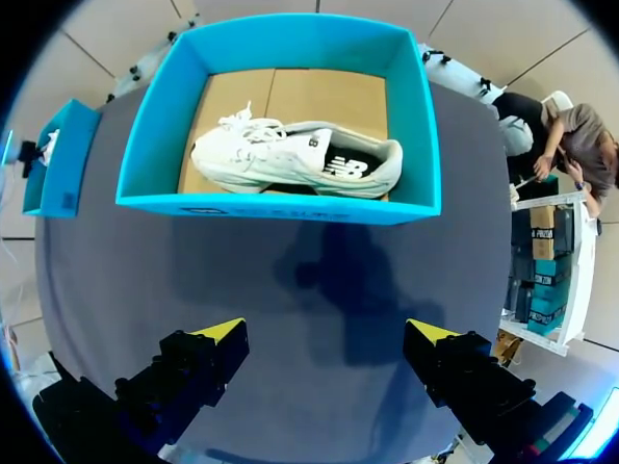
| 3D dist the point at <275, 234> to the point at <233, 135> | 6.2 in. |
| far object the point at <233, 70> vs the point at <244, 150> | The point at <233, 70>. |
| depth reading for the point at <301, 56> | 11.8 in. |
| 3D distance between the point at <244, 150> and the point at <301, 56> | 9.2 in. |
